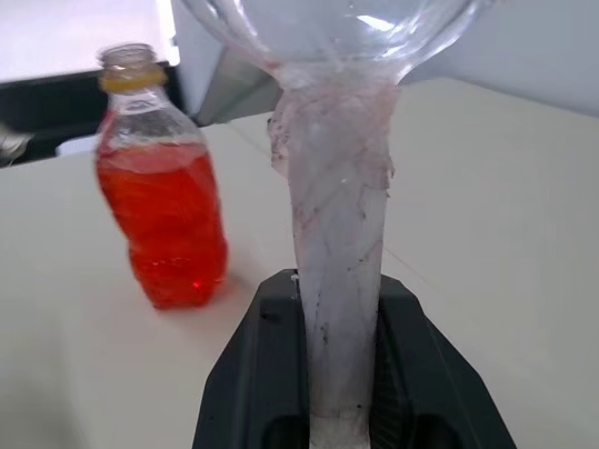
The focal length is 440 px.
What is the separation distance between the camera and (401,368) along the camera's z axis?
0.06 meters

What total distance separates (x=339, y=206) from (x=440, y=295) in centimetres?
25.5

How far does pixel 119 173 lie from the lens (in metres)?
0.23

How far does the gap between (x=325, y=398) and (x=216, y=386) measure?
0.068 feet

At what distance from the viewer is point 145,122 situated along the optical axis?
0.22 meters

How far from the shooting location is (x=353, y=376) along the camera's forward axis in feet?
0.24

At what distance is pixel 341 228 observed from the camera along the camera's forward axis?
0.220ft

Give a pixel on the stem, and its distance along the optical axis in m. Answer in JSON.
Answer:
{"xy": [336, 307], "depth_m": 0.069}

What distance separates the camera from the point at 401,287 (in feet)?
0.26

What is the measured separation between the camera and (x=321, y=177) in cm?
6.6

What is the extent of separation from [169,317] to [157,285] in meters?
0.03

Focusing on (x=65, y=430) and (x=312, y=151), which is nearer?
(x=312, y=151)

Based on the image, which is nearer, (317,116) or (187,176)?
(317,116)

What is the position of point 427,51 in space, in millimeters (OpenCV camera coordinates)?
(21, -29, 74)

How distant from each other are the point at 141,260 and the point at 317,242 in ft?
0.70

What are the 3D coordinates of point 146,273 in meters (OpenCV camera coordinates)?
(-0.094, 0.030, 0.263)

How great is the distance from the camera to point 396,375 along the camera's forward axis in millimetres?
63
